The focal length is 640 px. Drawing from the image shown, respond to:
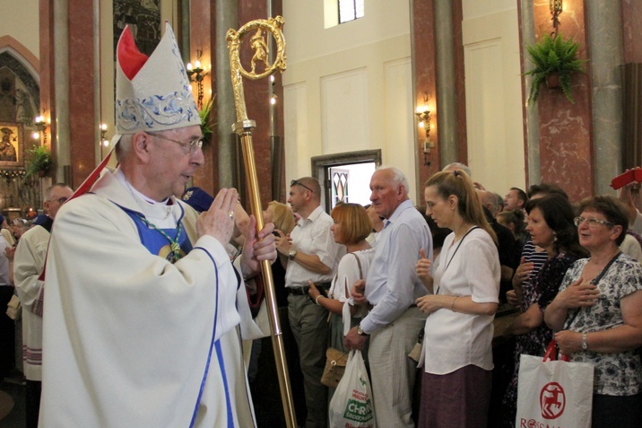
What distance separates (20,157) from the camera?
78.6ft

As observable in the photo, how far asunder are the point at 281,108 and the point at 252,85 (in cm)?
803

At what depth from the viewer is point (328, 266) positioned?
17.3ft

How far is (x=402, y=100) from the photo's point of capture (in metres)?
14.0

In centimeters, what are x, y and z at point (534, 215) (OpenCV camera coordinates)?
(123, 1, 367)

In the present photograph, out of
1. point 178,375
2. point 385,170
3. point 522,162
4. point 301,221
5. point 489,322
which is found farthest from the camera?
point 522,162

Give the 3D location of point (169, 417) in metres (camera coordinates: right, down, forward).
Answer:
(-0.46, 0.62, 1.93)

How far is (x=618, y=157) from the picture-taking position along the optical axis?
635 centimetres

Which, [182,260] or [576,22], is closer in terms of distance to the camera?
[182,260]

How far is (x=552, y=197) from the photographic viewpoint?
3.71 metres

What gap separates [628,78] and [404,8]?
8.35 m

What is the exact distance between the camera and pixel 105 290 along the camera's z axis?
1.93 metres

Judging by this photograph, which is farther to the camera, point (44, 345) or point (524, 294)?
point (524, 294)

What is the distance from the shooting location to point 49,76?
1318 centimetres

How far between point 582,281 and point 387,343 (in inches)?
49.6

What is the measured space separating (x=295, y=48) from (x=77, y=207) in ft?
48.1

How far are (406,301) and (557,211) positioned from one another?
1.01 meters

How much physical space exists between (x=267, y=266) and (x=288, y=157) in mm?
13844

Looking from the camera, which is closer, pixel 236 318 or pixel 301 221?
pixel 236 318

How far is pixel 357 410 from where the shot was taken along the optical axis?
387cm

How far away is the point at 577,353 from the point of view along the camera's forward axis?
3141 mm

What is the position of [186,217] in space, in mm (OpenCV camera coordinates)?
(-540, 14, 2562)

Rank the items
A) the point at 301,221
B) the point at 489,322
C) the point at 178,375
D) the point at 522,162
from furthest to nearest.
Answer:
the point at 522,162, the point at 301,221, the point at 489,322, the point at 178,375
